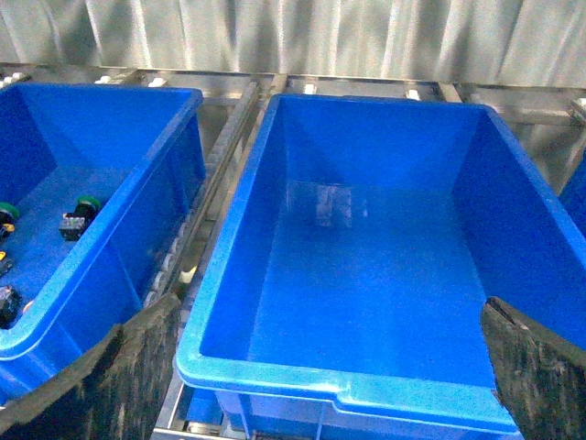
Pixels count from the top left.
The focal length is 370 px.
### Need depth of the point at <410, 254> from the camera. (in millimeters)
583

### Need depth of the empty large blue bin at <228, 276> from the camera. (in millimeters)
345

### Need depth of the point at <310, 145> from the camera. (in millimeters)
684

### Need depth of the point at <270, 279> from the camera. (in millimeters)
543

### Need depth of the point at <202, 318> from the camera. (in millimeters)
288

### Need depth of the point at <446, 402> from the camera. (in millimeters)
225

